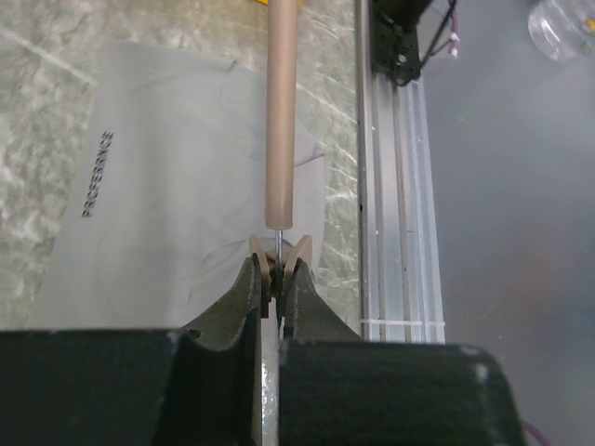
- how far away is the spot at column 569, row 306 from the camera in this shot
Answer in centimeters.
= 44.6
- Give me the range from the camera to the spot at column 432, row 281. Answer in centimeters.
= 39.0
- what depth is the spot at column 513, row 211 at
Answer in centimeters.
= 46.2
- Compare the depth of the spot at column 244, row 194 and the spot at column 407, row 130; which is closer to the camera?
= spot at column 244, row 194
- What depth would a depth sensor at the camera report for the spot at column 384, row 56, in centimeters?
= 45.2
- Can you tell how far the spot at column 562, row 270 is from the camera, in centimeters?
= 46.1
